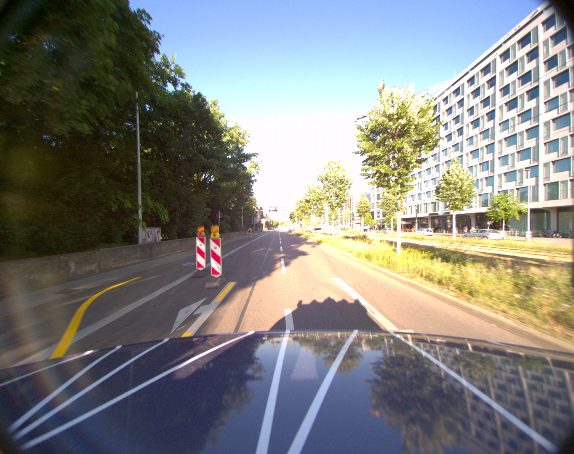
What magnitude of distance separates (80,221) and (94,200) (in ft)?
2.92

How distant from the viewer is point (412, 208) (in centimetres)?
5495

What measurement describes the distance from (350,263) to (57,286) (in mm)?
9371

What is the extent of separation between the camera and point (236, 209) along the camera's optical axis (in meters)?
33.5

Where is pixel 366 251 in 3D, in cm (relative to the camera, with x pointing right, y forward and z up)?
(385, 987, -110)

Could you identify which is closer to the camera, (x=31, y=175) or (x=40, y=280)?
(x=40, y=280)

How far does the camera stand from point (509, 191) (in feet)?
105

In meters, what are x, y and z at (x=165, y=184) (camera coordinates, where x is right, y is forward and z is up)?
(-7.42, 12.22, 2.73)

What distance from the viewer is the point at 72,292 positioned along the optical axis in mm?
5237

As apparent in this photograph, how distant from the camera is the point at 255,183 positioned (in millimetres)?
26851

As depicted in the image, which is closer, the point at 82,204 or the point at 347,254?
the point at 82,204

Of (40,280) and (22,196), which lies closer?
(40,280)

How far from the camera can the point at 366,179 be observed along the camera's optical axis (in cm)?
819

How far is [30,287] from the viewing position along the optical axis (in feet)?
15.6

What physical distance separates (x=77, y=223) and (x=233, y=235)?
18.3 metres

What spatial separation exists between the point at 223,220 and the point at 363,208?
26025 millimetres

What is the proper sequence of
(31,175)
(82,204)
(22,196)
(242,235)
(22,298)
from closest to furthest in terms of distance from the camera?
(22,298)
(22,196)
(31,175)
(82,204)
(242,235)

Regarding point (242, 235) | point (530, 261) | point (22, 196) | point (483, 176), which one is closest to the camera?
point (22, 196)

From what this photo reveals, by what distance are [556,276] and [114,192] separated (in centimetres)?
1678

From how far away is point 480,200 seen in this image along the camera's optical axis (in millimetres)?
36839

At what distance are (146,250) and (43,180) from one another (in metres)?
3.86

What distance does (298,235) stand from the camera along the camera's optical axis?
33.6 metres

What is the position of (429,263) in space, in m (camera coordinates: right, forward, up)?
(4.91, 6.99, -1.20)
